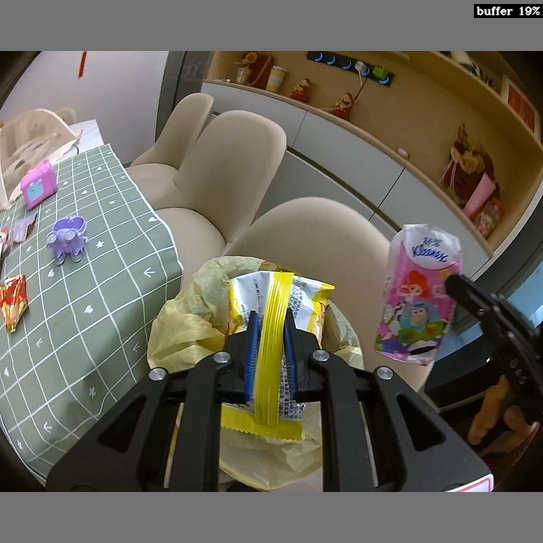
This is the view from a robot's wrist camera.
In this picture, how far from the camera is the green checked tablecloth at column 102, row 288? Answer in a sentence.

The distance from the camera to the green checked tablecloth at column 102, row 288 comes out to 20.3cm.

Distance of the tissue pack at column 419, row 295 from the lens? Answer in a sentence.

The tissue pack at column 419, row 295 has a depth from the camera of 13.6cm.

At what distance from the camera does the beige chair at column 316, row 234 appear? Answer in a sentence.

The camera is separated from the beige chair at column 316, row 234 by 29.6cm.

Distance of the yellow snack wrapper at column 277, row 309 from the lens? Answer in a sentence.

From where the picture was taken, the yellow snack wrapper at column 277, row 309 is about 11.5cm away.

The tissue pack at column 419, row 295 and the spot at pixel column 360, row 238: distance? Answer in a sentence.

Between the tissue pack at column 419, row 295 and the spot at pixel column 360, row 238, the distance is 14.4cm.

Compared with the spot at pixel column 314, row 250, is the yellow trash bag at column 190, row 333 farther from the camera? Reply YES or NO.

NO

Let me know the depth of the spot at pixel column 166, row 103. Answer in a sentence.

The scene depth at the spot at pixel column 166, row 103 is 121.9cm.

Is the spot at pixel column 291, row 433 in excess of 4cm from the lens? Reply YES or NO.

YES

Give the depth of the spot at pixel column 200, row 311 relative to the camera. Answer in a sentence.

Seen from the camera, the spot at pixel column 200, row 311 lies at a depth of 18.4cm.

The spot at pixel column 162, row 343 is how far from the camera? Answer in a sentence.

Seen from the camera, the spot at pixel column 162, row 343 lies at a depth of 17.6cm.

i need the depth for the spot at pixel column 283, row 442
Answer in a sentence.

The camera is separated from the spot at pixel column 283, row 442 by 12.9cm.

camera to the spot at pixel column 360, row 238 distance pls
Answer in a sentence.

From the viewpoint of this photo, the spot at pixel column 360, row 238 is 26.5cm away.

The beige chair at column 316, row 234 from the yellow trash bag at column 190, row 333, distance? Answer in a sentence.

In the real scene, the beige chair at column 316, row 234 and the yellow trash bag at column 190, row 333 are separated by 21.6cm, point to point.

